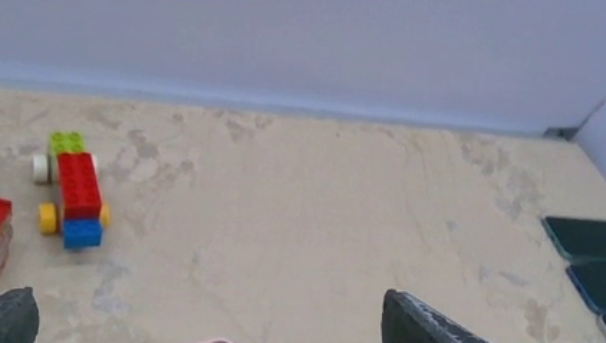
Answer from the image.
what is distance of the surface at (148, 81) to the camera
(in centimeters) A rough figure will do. 75cm.
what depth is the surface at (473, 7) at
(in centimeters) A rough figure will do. 81cm.
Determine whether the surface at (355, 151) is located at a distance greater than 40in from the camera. No.
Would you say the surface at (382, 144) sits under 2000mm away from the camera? Yes.
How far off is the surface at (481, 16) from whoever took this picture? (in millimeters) 821mm.
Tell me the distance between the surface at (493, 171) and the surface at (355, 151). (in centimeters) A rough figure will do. 21cm.
